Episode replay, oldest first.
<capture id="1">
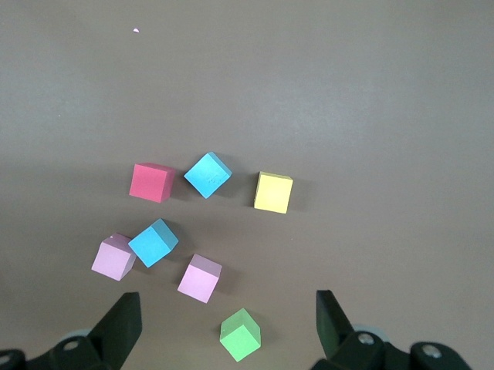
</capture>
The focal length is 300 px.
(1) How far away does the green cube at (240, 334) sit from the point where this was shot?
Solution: 58.8 centimetres
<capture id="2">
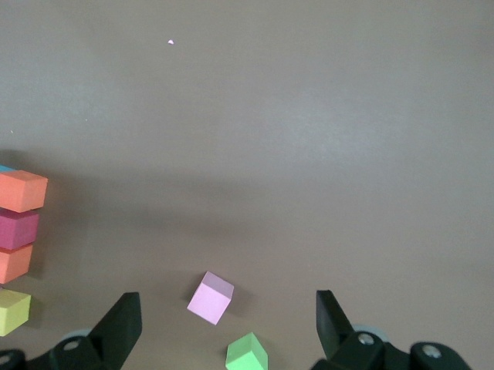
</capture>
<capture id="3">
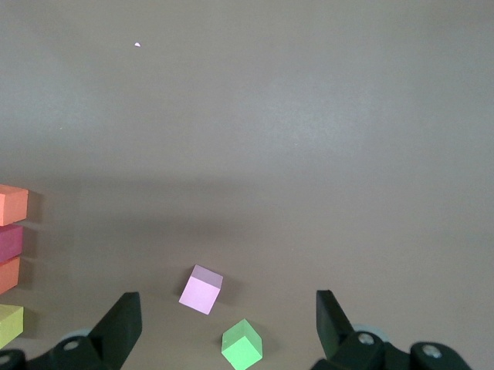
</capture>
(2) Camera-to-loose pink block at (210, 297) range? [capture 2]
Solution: 54.9 centimetres
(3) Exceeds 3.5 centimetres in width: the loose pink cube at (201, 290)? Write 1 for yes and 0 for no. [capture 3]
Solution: 1
